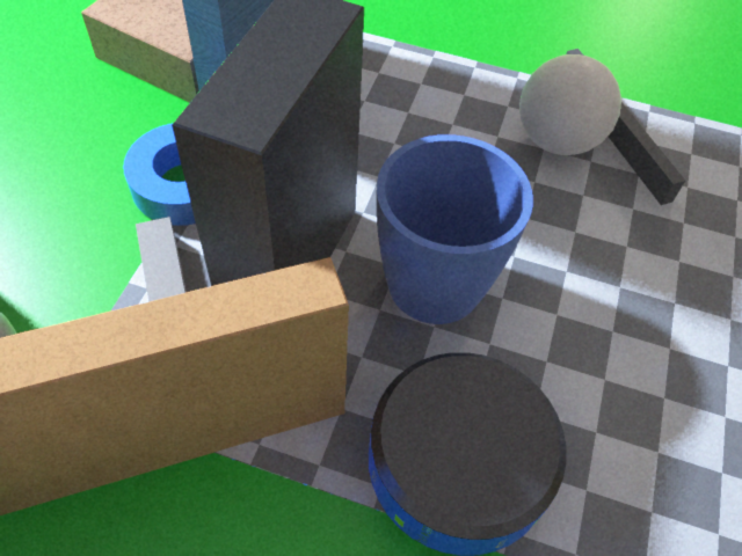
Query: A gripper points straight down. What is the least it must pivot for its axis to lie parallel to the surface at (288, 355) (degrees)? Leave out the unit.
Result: 0
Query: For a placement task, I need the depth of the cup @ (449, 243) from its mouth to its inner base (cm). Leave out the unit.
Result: 8
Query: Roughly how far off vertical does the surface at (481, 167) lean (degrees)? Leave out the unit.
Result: 4
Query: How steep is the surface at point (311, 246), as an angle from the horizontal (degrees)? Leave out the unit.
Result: 90
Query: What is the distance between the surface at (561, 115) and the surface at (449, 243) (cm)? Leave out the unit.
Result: 10
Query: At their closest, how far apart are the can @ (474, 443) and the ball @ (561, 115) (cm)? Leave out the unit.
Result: 16
